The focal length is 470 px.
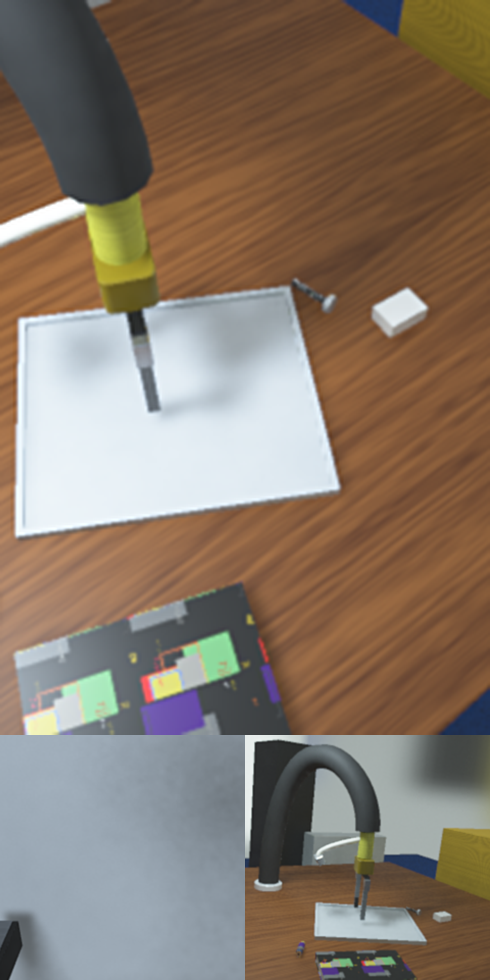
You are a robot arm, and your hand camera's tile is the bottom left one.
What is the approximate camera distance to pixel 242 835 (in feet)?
0.554

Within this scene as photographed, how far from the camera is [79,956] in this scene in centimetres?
20.5

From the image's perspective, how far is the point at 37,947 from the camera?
0.204 m

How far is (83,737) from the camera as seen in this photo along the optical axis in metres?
0.155

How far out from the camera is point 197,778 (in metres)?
0.159

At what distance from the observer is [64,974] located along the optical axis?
0.692 feet

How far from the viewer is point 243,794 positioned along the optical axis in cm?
16.1

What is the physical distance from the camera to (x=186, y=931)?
0.194 m
